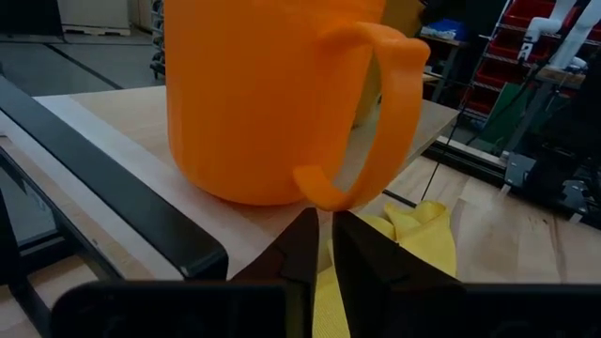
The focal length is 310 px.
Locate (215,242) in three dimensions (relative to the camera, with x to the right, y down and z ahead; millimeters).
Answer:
(-20, 16, 69)

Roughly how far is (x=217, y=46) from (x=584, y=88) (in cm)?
57.7

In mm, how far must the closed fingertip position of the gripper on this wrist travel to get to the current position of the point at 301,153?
30

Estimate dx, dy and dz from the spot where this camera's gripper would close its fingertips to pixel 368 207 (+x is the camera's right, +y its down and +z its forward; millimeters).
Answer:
(83, 31, 319)

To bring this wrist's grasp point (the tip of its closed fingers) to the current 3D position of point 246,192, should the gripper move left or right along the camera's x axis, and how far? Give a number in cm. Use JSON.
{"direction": "left", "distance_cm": 3.3}

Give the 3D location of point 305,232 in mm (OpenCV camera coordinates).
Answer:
(1, 16, 83)

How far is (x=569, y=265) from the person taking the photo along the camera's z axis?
39.8 centimetres

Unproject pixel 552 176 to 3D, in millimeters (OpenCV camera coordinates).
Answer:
(432, 8, 520)

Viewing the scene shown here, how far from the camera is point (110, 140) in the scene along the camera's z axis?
0.162 m

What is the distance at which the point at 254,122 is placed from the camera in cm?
11.0

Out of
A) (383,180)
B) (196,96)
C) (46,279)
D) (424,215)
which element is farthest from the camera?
(424,215)

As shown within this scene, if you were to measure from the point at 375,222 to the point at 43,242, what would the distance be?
311 mm

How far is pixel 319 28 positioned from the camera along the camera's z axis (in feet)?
0.314

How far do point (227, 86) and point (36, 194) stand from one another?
8.9 centimetres

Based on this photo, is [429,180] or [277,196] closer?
[277,196]

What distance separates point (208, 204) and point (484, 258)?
0.374 m

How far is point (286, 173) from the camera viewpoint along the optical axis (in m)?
0.123

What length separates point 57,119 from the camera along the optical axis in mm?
102

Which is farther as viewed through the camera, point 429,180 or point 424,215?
point 429,180

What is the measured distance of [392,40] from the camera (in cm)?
7.5

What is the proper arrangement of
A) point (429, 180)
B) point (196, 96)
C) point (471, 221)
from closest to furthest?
point (196, 96)
point (471, 221)
point (429, 180)

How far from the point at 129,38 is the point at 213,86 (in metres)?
5.087

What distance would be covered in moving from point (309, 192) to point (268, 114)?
3.2 cm

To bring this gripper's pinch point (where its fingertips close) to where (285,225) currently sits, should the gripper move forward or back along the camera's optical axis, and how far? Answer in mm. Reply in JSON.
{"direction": "forward", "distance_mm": 21}

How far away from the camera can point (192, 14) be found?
0.099m

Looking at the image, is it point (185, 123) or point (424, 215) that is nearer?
point (185, 123)

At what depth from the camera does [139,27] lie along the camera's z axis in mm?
4347
